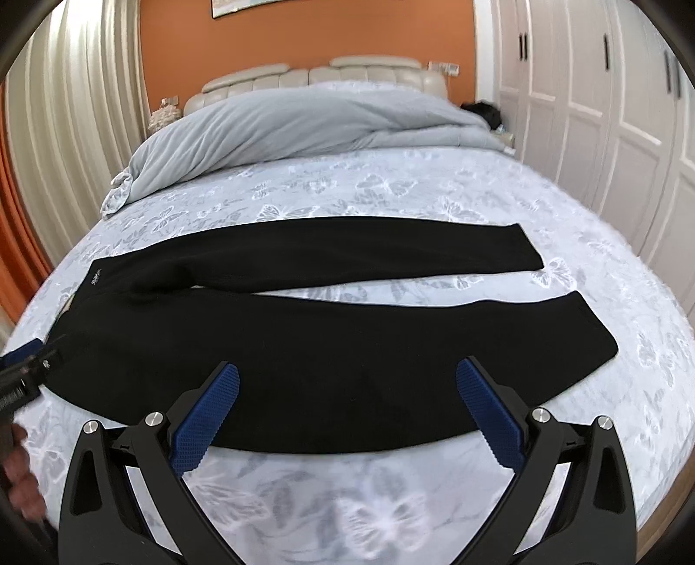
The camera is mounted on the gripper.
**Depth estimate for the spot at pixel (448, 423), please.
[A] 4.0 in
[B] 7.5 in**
[B]

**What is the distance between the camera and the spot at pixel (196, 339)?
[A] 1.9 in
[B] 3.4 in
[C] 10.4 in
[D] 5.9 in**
[C]

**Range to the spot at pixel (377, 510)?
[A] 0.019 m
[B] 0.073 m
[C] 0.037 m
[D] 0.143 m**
[D]

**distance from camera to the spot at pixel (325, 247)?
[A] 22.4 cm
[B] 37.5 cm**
[B]

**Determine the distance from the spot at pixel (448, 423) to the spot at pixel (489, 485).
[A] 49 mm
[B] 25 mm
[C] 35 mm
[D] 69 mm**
[D]

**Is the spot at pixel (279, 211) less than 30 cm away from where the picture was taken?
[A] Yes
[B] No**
[B]

